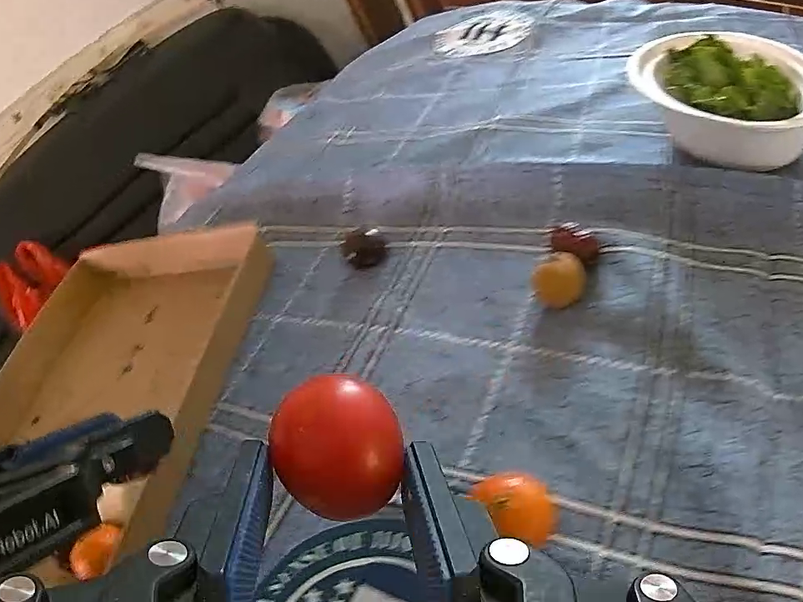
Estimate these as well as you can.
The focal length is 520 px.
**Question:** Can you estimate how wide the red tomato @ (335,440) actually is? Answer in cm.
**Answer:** 3.0cm

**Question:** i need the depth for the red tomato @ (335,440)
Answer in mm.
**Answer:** 106mm

